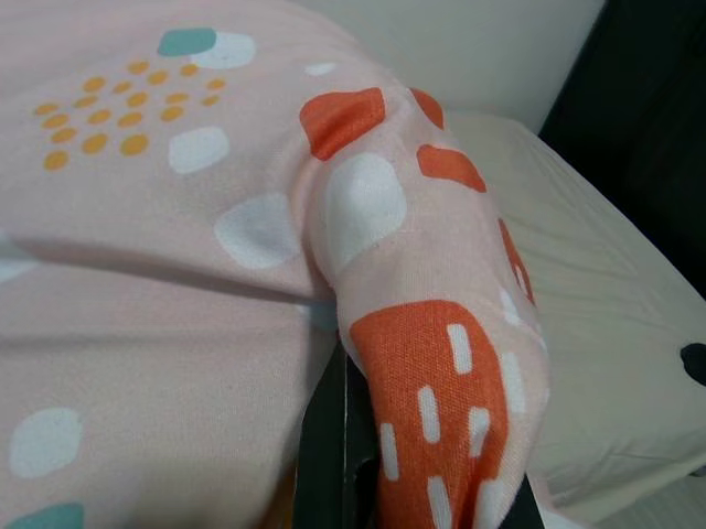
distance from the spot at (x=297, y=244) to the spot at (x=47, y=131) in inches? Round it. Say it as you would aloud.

three inches

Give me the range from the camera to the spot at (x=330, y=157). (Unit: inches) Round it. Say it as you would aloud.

four inches

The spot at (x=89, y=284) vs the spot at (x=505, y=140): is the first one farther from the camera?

nope

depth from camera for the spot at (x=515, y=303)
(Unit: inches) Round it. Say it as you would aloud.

three inches

